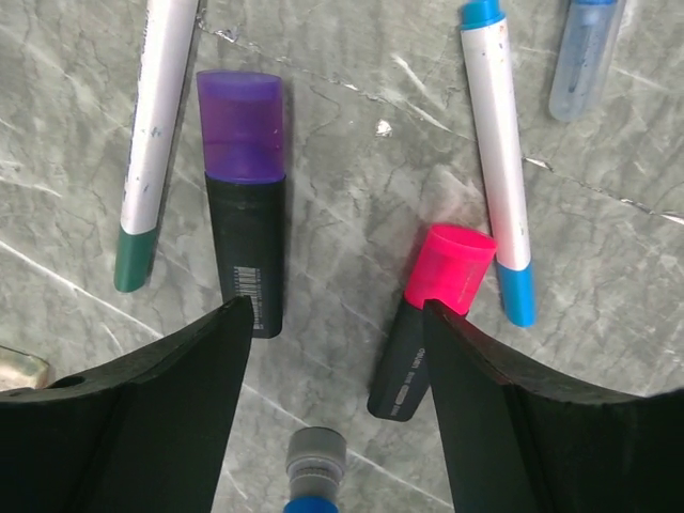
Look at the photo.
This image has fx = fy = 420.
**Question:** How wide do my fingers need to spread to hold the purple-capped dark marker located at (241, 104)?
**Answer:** 2.6 centimetres

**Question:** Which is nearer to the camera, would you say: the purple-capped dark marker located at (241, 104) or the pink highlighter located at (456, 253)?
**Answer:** the purple-capped dark marker

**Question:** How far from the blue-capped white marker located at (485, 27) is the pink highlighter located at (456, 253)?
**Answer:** 7.2 centimetres

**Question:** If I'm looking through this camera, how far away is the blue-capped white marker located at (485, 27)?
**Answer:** 11.7 centimetres

